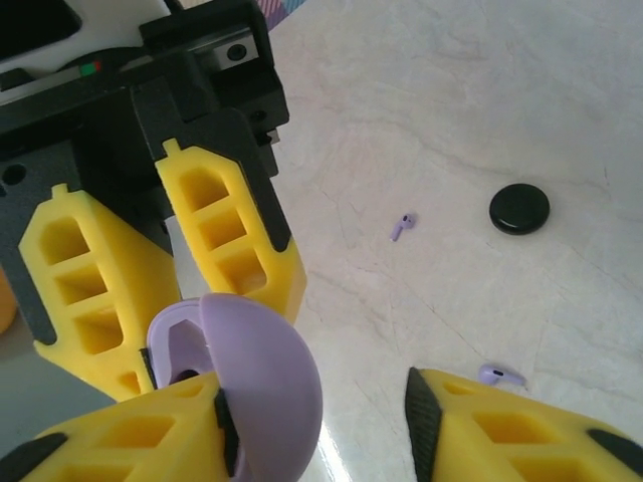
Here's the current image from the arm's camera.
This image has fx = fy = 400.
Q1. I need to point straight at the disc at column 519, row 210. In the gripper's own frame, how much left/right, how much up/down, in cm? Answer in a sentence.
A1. The alignment correction needed for the disc at column 519, row 210 in the gripper's frame is 17.8 centimetres right and 5.7 centimetres down.

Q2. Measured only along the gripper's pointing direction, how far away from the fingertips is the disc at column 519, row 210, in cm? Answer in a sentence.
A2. The approach depth from the fingertips to the disc at column 519, row 210 is about 26.0 centimetres.

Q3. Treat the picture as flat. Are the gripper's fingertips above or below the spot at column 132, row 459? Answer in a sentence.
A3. In the picture, the gripper's fingertips are above the spot at column 132, row 459.

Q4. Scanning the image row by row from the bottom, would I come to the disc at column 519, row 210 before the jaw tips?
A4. No.

